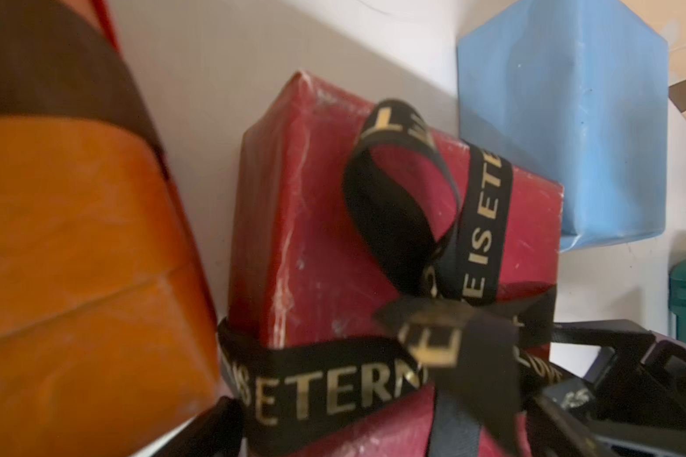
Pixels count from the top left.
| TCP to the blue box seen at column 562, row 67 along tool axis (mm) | 116 |
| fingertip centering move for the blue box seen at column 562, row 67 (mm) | right by 94, then up by 97 |
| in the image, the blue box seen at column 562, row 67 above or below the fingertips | above |
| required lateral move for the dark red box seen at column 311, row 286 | left |
